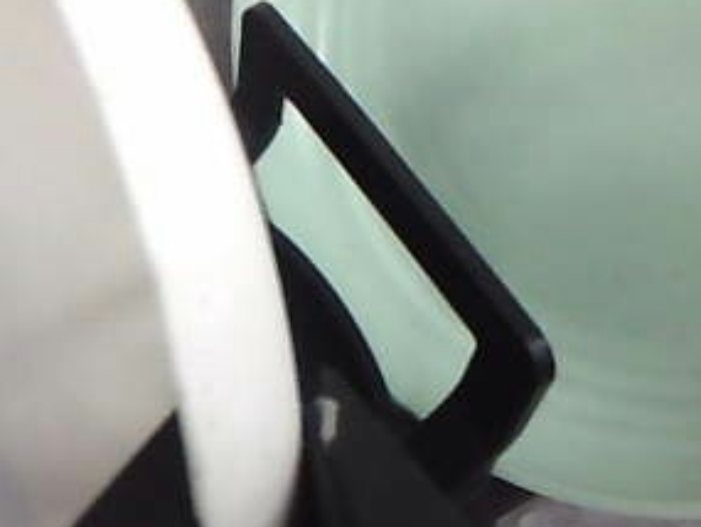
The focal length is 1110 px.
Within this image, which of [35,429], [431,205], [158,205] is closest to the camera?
[158,205]

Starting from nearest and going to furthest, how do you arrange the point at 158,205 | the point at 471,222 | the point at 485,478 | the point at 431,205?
the point at 158,205 → the point at 431,205 → the point at 485,478 → the point at 471,222

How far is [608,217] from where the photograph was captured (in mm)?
258

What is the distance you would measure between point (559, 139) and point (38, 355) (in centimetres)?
14.6

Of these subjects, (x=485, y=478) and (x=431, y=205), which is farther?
(x=485, y=478)

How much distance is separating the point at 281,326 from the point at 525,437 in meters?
0.16

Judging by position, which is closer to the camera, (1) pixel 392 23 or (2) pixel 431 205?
(2) pixel 431 205

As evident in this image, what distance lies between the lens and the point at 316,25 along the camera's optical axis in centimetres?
28.7

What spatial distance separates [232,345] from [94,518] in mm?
18

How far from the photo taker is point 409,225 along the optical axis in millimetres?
229

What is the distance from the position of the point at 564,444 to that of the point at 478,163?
7.0cm

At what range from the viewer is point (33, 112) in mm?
151

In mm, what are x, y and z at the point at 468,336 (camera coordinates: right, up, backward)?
(29, -17, -279)

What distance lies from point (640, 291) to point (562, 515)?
0.06 meters

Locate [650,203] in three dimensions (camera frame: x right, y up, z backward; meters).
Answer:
(0.066, 0.014, -0.253)

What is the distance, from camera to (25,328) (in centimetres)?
16.5

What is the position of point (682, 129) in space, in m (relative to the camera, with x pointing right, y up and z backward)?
(0.072, 0.029, -0.248)

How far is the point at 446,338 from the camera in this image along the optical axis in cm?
27.8

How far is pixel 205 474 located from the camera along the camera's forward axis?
92mm

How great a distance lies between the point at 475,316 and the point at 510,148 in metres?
0.06

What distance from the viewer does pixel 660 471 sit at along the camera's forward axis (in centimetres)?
24.0

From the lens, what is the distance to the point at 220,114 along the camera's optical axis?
9.9 centimetres

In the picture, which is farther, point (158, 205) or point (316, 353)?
point (316, 353)
